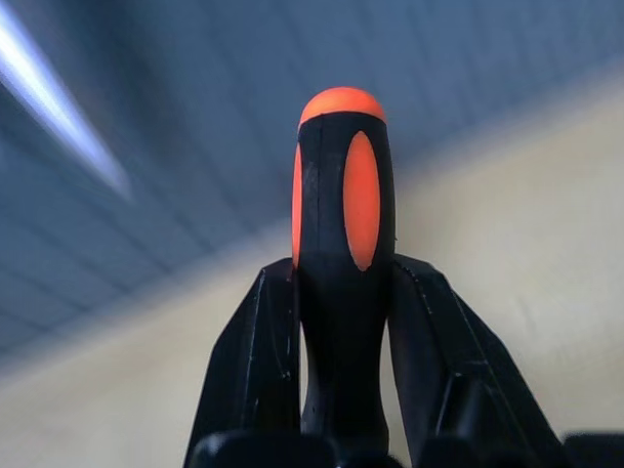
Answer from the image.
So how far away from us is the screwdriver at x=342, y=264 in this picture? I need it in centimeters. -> ~8.7 centimeters.
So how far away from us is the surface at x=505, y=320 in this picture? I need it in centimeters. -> ~17.4 centimeters.
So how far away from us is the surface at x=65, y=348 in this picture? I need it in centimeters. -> ~23.2 centimeters.
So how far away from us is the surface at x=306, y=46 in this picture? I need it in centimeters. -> ~17.8 centimeters.
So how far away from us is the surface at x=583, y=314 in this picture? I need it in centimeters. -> ~16.7 centimeters.
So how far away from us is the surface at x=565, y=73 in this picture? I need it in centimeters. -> ~23.4 centimeters.
